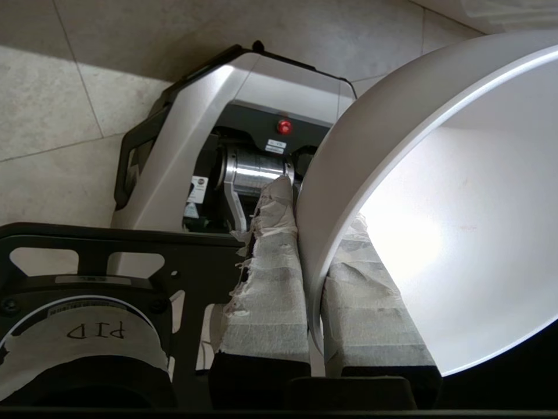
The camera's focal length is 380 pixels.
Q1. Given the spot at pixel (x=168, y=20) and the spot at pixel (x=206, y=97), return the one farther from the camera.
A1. The spot at pixel (x=168, y=20).

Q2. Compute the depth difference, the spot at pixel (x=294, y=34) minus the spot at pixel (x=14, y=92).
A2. 15.6 centimetres.

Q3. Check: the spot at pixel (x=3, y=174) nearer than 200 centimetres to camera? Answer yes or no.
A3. Yes.

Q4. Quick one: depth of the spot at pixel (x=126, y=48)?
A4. 82.0 centimetres.

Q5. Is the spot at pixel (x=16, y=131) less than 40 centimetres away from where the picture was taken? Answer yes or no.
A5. No.

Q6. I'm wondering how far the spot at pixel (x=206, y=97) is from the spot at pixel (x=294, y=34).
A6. 37.4 centimetres.

